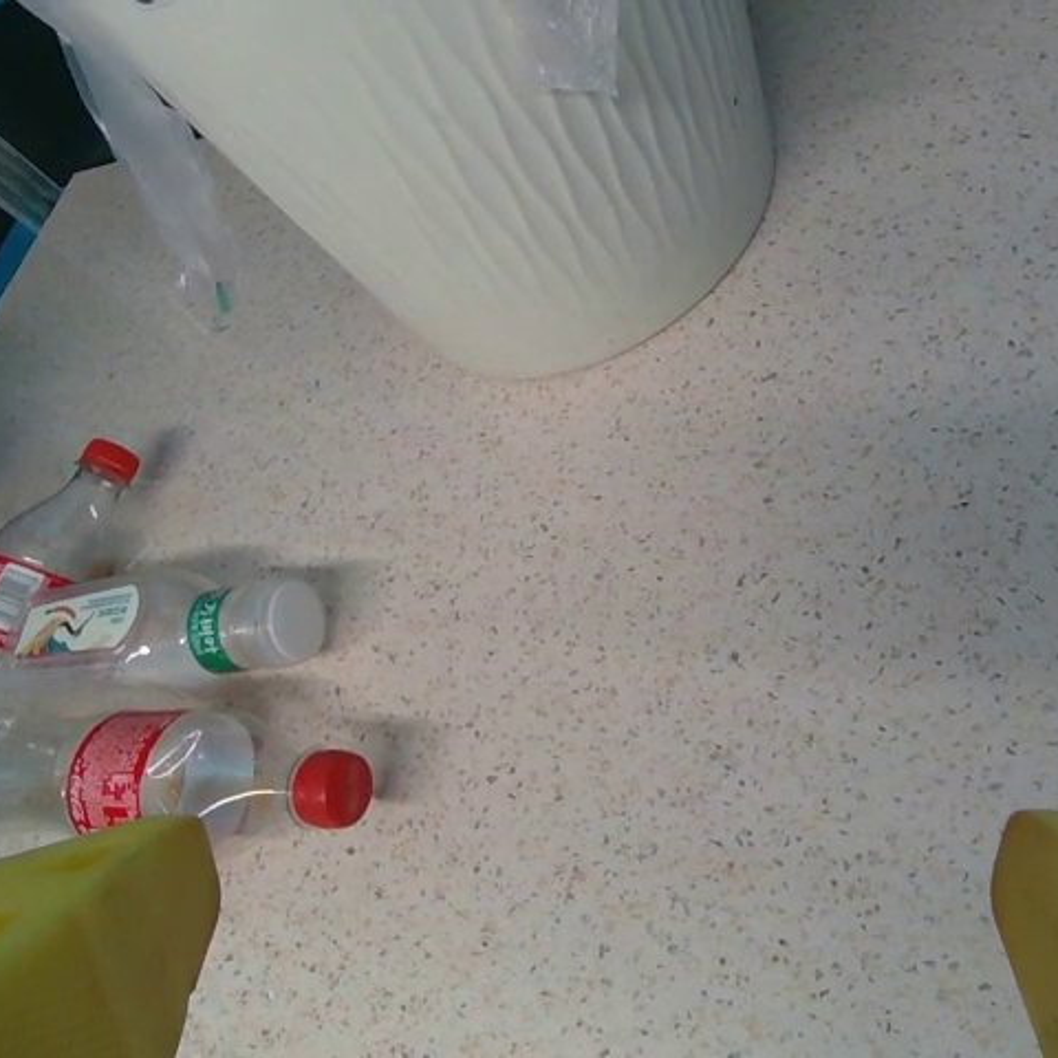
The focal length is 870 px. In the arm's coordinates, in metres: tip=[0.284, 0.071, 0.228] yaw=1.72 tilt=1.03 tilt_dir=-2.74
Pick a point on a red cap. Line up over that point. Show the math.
Red cap: at (333, 783)
Where the gripper would land: (875, 968)
Error right in the image: about -0.187 m
Error up in the image: about 0.069 m
Image right, in the arm's axes = (cos(yaw), sin(yaw)) = (cos(1.72), sin(1.72)) = (-0.149, 0.989)
Image up, in the arm's axes = (-sin(yaw), cos(yaw)) = (-0.989, -0.149)
Move = error right * image right + error up * image up = -0.187 * (-0.149, 0.989) + 0.069 * (-0.989, -0.149) = (-0.040, -0.195) m
New position = tip + move = (0.284, 0.071) + (-0.040, -0.195) = (0.244, -0.124) m
Length of the move = sqrt((-0.040)^2 + (-0.195)^2) = 0.199 m
Lined up before the move (within 0.02 m)? 0.199 >= 0.02, so no
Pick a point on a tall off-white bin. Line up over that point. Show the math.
Tall off-white bin: at (534, 225)
Where the gripper would land: (875, 968)
Error right in the image: about -0.073 m
Error up in the image: about 0.260 m
Image right, in the arm's axes = (cos(yaw), sin(yaw)) = (cos(1.72), sin(1.72)) = (-0.149, 0.989)
Image up, in the arm's axes = (-sin(yaw), cos(yaw)) = (-0.989, -0.149)
Move = error right * image right + error up * image up = -0.073 * (-0.149, 0.989) + 0.260 * (-0.989, -0.149) = (-0.246, -0.111) m
New position = tip + move = (0.284, 0.071) + (-0.246, -0.111) = (0.038, -0.040) m
Length of the move = sqrt((-0.246)^2 + (-0.111)^2) = 0.270 m
Lined up before the move (within 0.02 m)? 0.270 >= 0.02, so no
